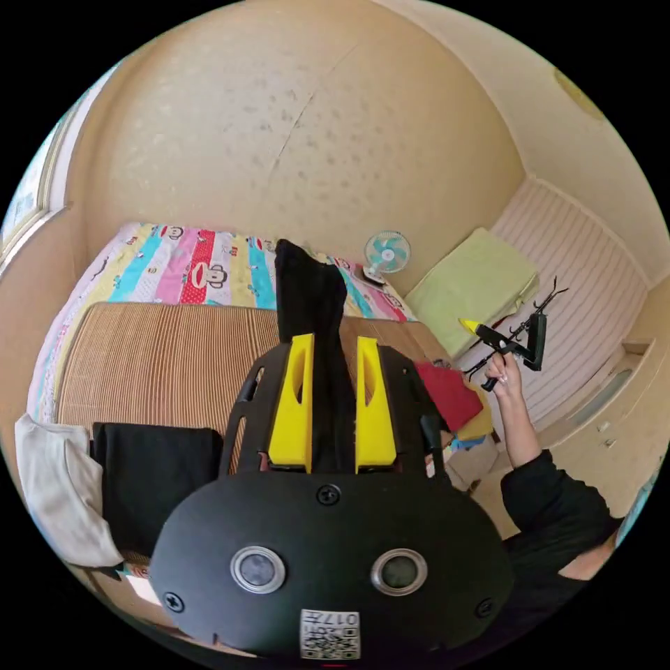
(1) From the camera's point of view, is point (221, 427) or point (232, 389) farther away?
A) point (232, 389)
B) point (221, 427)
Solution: A
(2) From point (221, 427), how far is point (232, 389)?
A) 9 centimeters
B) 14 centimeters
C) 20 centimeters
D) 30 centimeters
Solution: B
